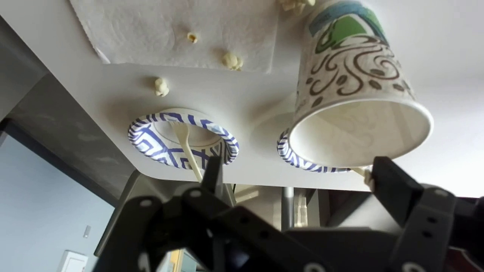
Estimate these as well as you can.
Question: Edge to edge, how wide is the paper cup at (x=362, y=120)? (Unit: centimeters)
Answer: Around 7 centimeters, I'd say.

